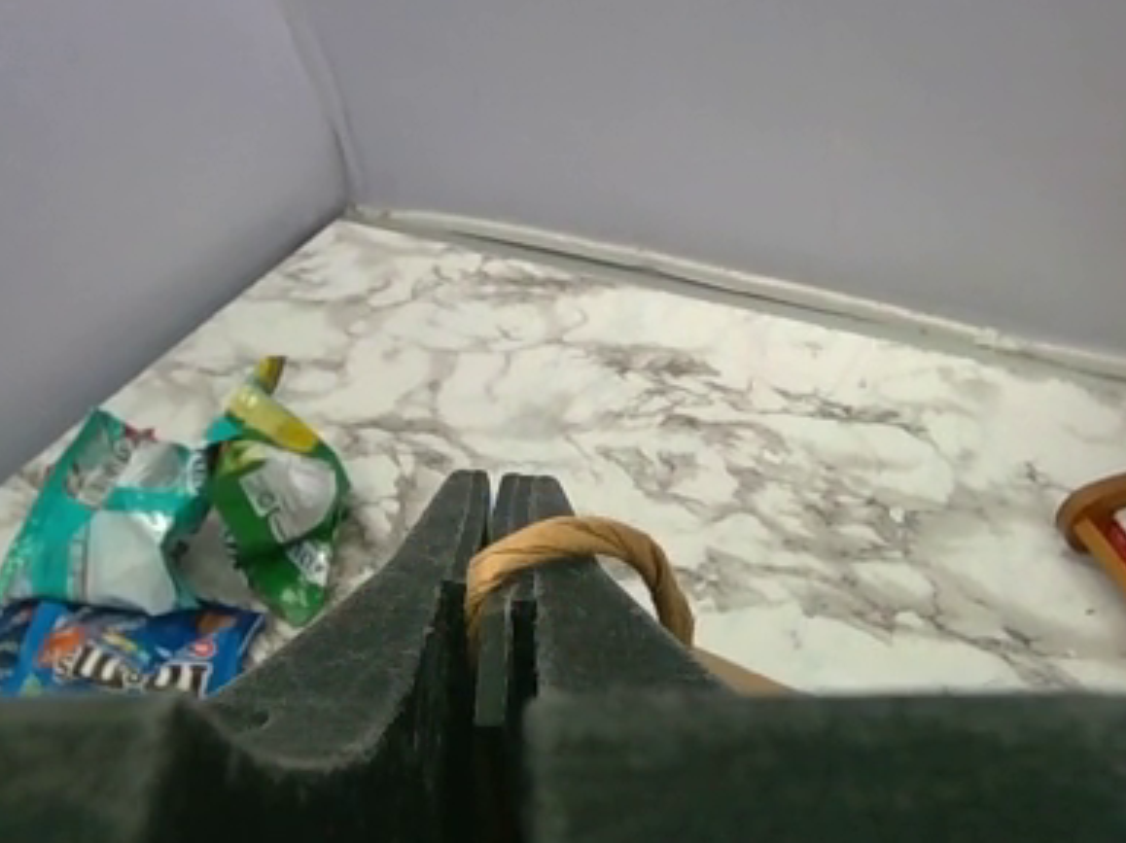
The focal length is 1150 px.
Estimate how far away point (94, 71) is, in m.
0.857
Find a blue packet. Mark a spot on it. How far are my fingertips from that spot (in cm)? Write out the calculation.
Where the fingertips would meet: at (498, 494), depth ≈ 14.9 cm
Blue packet: at (74, 646), depth ≈ 60.9 cm
Ahead = object depth − fingertip depth = 60.9 − 14.9 = 46.0 cm
Right of the fingertips ≈ -24.7 cm
Down from the fingertips ≈ 13.8 cm
Straight-line distance = √(ahead² + right² + down²) = √(46.0² + (-24.7)² + 13.8²) = 54.0 cm
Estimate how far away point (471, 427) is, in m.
0.779
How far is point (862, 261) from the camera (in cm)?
78.5
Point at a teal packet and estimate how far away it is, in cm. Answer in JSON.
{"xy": [121, 506], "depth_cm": 65.9}
